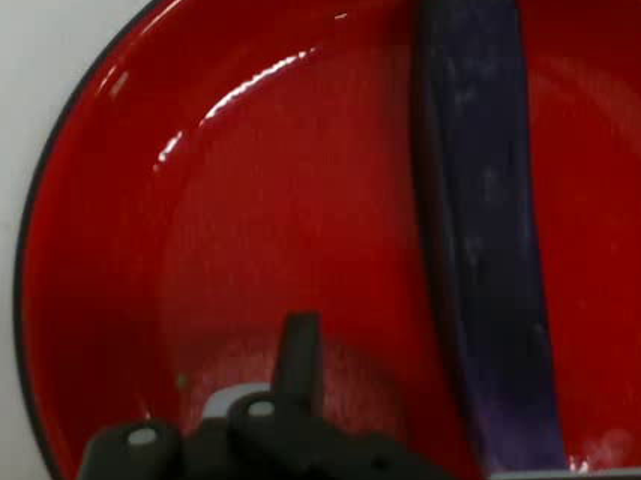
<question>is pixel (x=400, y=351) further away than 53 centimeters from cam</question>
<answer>no</answer>
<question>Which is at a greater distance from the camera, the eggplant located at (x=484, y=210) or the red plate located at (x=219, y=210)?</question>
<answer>It would be the red plate.</answer>
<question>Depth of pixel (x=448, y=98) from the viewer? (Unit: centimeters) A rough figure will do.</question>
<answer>About 27 centimeters.</answer>
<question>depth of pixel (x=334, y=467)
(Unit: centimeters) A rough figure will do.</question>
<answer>Roughly 12 centimeters.</answer>
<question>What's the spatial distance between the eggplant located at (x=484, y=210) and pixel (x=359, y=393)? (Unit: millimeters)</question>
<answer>~66 millimeters</answer>
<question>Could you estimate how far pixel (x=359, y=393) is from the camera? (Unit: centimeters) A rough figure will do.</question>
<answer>About 25 centimeters from the camera.</answer>
